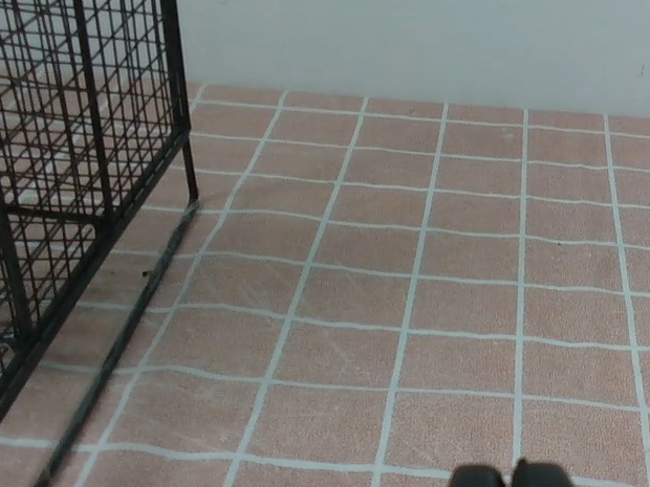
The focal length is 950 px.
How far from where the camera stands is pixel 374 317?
0.42 m

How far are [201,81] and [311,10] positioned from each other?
0.09 m

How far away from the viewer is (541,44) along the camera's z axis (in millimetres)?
567

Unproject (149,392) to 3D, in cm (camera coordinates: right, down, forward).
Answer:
(-6.7, 5.8, 38.1)

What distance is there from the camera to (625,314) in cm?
41.4

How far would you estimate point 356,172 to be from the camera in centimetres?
52.8

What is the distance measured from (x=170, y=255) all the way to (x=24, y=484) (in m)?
0.14

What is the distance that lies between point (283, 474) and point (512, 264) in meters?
0.17

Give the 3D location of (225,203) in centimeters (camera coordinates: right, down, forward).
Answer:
(-5.0, -2.0, 50.1)

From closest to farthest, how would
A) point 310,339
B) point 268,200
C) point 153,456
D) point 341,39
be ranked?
point 153,456 → point 310,339 → point 268,200 → point 341,39

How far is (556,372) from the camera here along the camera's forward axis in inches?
15.07

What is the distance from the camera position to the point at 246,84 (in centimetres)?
62.1

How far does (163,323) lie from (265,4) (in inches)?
9.71

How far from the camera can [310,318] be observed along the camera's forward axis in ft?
1.37

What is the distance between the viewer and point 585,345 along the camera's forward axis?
39.7 centimetres

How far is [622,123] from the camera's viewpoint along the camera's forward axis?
1.885 ft

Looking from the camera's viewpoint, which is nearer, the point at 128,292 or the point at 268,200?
the point at 128,292

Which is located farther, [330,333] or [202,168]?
[202,168]

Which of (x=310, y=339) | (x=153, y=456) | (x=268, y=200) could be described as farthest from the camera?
(x=268, y=200)

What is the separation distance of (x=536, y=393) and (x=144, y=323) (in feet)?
0.55

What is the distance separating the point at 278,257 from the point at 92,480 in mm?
148

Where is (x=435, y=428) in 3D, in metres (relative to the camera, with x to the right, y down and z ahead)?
(0.042, 0.071, 0.358)

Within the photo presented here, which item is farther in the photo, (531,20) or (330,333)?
(531,20)
